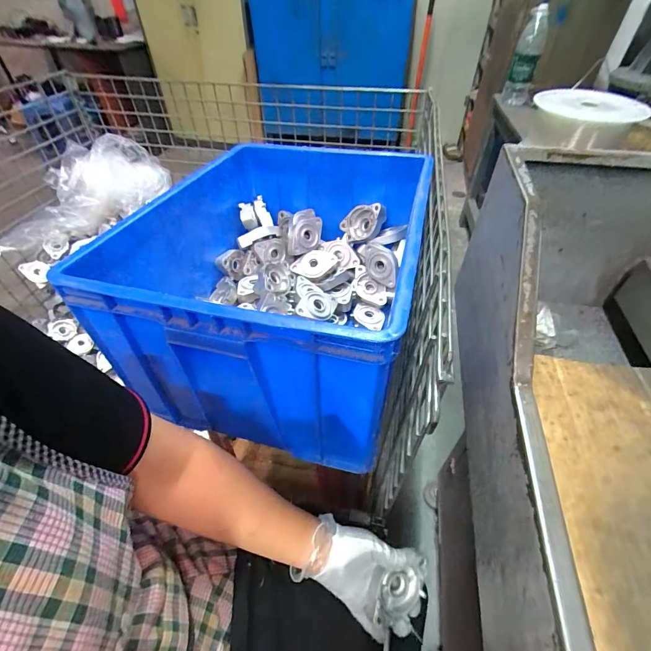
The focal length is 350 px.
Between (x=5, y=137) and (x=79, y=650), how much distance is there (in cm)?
140.4

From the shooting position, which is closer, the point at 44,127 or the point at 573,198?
the point at 573,198

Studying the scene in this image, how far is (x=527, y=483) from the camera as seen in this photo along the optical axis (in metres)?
0.266

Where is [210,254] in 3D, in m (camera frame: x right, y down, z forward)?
(-0.241, -0.149, 0.731)

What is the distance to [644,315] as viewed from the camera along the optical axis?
48.3cm

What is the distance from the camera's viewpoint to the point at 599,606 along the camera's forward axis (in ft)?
0.737

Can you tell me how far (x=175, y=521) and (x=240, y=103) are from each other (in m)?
1.144

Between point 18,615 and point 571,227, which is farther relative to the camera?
point 571,227

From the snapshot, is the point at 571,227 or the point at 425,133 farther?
the point at 425,133

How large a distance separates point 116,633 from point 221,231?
26.59 inches

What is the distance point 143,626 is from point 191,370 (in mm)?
260

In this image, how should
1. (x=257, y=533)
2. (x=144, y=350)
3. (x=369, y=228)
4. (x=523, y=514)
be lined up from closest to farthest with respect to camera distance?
(x=523, y=514) → (x=257, y=533) → (x=144, y=350) → (x=369, y=228)

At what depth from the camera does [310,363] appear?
365 millimetres

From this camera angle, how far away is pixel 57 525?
191mm

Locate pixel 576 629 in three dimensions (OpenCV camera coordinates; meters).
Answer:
(0.147, 0.178, 0.204)

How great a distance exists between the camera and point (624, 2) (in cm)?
146.0

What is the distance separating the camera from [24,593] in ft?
0.558

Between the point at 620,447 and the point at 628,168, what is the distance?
1.242 feet

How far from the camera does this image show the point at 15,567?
170 mm

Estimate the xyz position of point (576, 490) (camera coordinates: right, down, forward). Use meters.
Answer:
(0.200, 0.132, 0.277)

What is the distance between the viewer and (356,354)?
0.343 m

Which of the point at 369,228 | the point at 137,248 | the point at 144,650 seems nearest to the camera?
the point at 144,650

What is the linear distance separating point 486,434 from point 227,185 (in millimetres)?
664
